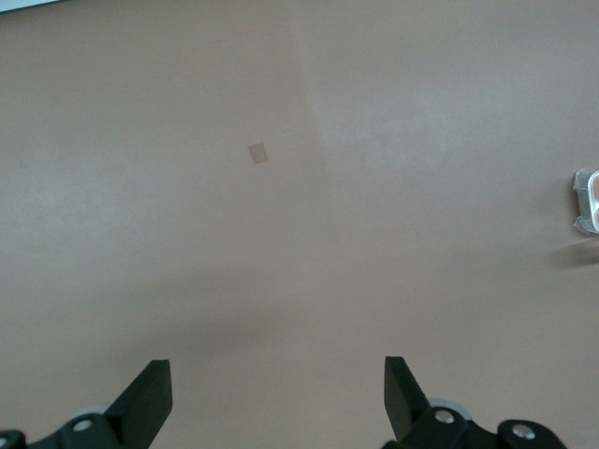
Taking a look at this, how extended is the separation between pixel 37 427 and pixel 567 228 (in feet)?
3.017

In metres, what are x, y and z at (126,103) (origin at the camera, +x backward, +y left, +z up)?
(-0.552, 0.269, 0.192)

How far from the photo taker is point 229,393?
0.594 meters

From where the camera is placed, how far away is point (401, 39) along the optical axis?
0.543m

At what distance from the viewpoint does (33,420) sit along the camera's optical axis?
23.49 inches

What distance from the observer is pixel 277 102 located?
55.2 cm

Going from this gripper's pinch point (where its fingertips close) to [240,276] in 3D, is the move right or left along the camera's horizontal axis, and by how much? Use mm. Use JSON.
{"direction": "left", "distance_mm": 89}

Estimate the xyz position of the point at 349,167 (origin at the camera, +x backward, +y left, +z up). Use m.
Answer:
(-0.561, -0.073, 0.094)

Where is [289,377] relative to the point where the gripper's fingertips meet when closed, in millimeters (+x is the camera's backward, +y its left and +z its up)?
(-427, 11, -181)

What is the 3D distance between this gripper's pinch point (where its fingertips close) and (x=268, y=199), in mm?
417

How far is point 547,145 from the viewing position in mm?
558

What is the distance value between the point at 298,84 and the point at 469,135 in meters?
0.275

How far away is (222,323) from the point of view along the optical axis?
1.912 feet

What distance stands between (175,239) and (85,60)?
304 millimetres

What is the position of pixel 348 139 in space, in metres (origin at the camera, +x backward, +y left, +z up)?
(-0.557, -0.071, 0.136)

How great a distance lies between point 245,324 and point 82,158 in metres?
0.363

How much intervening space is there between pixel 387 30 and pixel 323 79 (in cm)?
12.2

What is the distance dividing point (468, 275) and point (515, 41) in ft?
1.194

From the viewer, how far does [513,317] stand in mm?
583

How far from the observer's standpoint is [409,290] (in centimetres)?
57.8

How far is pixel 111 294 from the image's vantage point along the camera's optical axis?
1.897ft

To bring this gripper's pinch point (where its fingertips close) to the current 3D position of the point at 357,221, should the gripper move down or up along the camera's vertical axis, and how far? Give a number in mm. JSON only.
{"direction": "up", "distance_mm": 74}
